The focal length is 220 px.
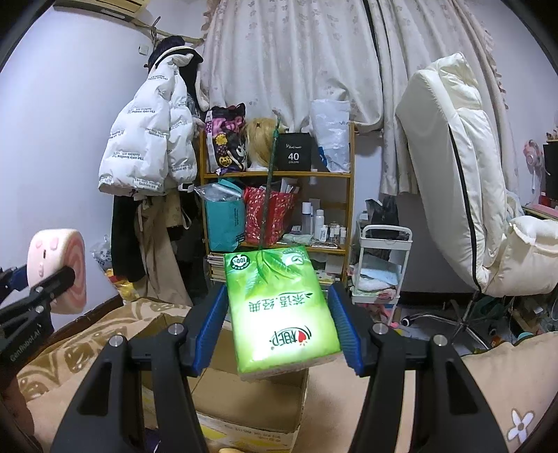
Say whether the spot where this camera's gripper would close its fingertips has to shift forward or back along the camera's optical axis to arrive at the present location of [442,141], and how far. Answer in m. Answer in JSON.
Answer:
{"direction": "forward", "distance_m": 0.317}

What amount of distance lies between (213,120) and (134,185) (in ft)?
1.44

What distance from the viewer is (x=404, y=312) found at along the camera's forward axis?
1021 millimetres

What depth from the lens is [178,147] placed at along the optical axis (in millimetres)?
800

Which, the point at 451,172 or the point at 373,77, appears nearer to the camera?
the point at 451,172

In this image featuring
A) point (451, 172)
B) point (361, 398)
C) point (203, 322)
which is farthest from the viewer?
point (451, 172)

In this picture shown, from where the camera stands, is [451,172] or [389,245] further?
[389,245]

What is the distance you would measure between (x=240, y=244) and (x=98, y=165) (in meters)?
0.96

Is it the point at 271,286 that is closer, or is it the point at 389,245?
the point at 271,286

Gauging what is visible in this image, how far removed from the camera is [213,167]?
94.6 cm

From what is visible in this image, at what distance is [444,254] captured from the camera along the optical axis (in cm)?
61.1

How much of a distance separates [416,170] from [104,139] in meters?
1.64

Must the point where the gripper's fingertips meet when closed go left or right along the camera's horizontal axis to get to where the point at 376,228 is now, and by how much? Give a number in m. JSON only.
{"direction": "right", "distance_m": 0.338}

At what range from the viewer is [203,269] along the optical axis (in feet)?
3.72

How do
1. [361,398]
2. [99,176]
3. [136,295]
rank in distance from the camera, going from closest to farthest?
[361,398] < [99,176] < [136,295]

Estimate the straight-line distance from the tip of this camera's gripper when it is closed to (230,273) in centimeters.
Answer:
3.3

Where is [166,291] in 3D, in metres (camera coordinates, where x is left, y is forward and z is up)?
(0.616, 1.047, -0.335)

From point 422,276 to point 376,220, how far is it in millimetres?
702

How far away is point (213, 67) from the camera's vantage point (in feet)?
3.20

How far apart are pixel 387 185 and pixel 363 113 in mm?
371

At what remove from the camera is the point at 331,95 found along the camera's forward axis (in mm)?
834

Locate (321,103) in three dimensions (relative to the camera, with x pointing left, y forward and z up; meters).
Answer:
(-0.184, 0.790, 0.547)

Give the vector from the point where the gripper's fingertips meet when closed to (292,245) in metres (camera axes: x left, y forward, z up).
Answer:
(-0.063, 0.832, -0.028)

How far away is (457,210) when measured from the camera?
45.8 centimetres

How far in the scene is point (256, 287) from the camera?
0.356ft

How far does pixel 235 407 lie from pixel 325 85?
1180 mm

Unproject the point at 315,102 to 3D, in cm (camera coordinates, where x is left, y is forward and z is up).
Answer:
(-16.1, 79.5, 55.1)
